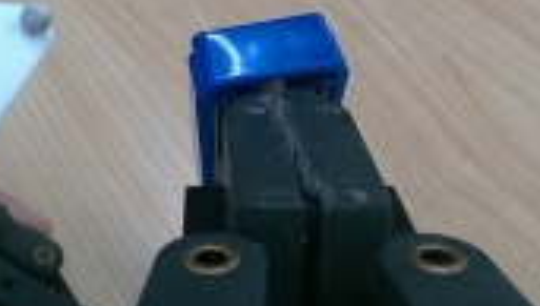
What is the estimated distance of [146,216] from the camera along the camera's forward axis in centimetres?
24.7

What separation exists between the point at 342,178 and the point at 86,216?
7.09 inches

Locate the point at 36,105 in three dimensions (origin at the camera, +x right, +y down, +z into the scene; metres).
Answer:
(-0.098, -0.020, 0.280)

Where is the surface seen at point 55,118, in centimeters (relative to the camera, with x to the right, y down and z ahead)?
(-8.8, -1.4, 27.6)

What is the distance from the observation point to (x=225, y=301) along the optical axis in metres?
0.067

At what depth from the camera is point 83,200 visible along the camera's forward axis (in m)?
0.251

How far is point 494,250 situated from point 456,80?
0.084 meters

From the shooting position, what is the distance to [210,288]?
0.224ft

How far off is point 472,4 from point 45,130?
205mm

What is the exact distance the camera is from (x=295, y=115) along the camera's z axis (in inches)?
3.90

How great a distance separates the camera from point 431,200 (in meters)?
0.255

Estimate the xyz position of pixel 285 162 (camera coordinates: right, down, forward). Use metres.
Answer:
(0.002, 0.001, 0.088)

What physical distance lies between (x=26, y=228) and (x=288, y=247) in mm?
103

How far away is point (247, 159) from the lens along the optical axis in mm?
89

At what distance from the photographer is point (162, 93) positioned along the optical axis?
0.286 meters

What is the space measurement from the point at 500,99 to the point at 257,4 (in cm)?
11.8

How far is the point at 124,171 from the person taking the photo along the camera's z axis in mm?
259

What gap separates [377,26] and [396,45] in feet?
0.049
